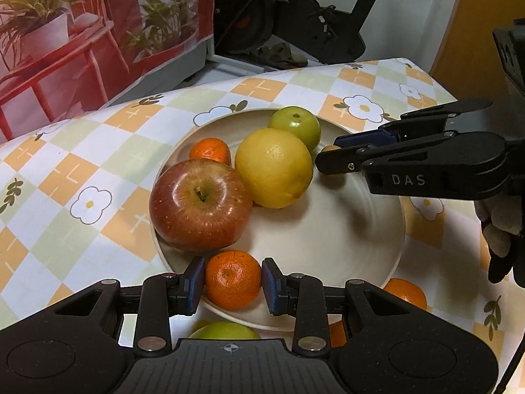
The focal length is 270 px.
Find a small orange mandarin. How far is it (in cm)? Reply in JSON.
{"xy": [233, 278], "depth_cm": 14.8}
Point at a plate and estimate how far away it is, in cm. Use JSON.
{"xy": [364, 237], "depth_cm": 19.7}
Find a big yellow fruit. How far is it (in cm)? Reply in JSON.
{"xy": [273, 168], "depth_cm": 17.6}
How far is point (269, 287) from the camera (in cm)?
12.7
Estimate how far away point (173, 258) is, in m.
0.17
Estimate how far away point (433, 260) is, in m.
0.19
